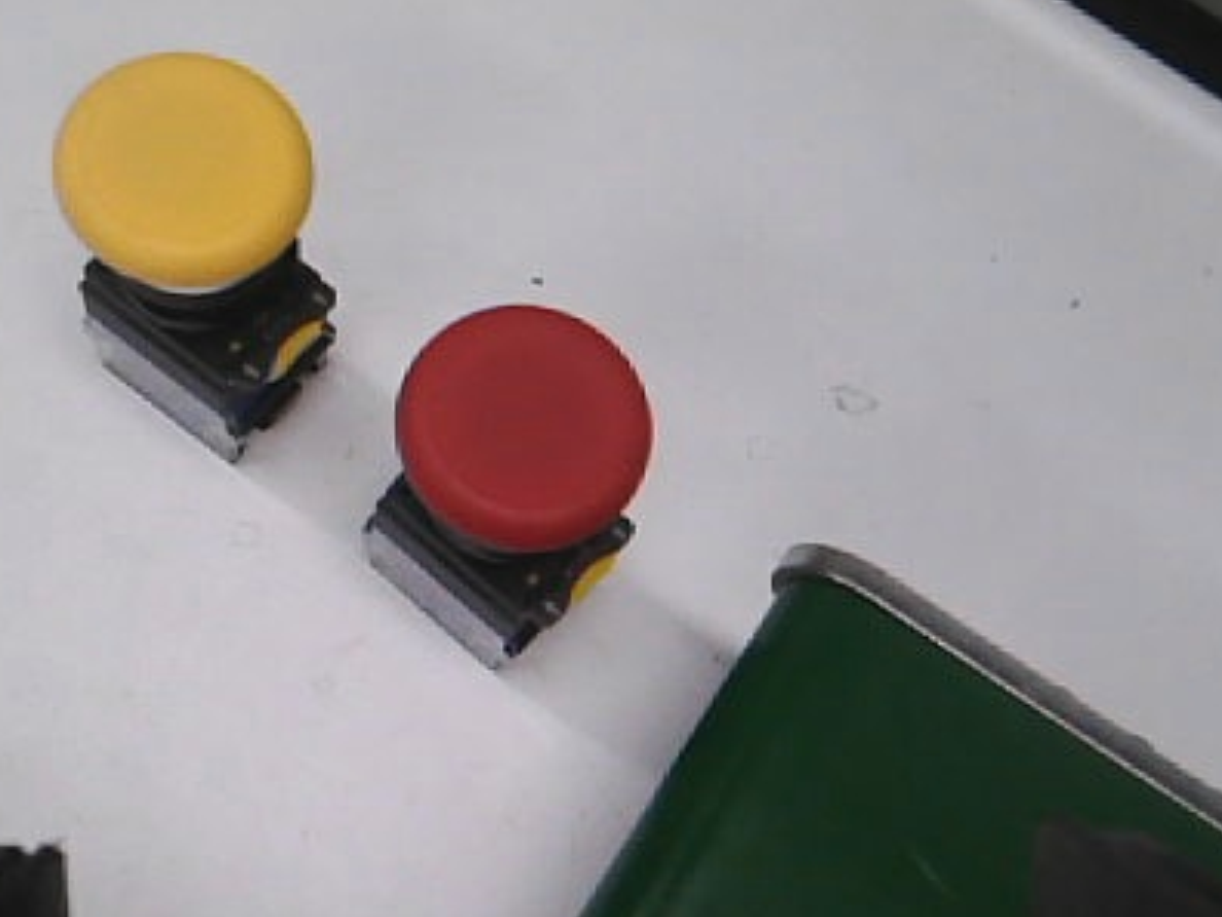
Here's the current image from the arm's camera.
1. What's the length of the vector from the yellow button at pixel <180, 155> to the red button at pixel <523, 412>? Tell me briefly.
Approximately 0.065m.
